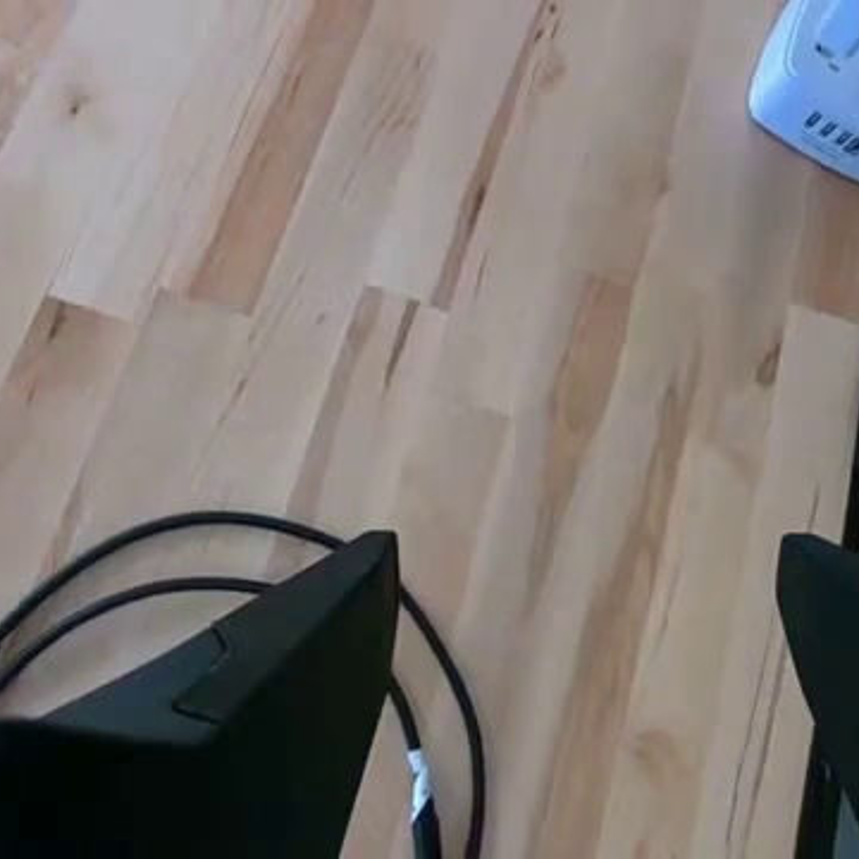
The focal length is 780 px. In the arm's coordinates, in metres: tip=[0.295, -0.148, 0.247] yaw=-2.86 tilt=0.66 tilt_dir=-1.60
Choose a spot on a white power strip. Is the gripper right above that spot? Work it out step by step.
White power strip: at (845, 94)
Spot straight below the gripper: (416, 625)
Error right in the image ≈ 0.218 m
Error up in the image ≈ 0.282 m
Image right, in the arm's axes = (cos(yaw), sin(yaw)) = (cos(-2.86), sin(-2.86)) = (-0.961, -0.278)
Image up, in the arm's axes = (-sin(yaw), cos(yaw)) = (0.278, -0.961)
Move = error right × image right + error up × image up = 0.218 × (-0.961, -0.278) + 0.282 × (0.278, -0.961) = (-0.131, -0.332) m
Goal = tip + move = (0.295, -0.148) + (-0.131, -0.332) = (0.164, -0.480) m
Length of the move = √((-0.131)² + (-0.332)²) = 0.357 m
Lined up (within 0.02 m)? 0.357 ≥ 0.02, so no
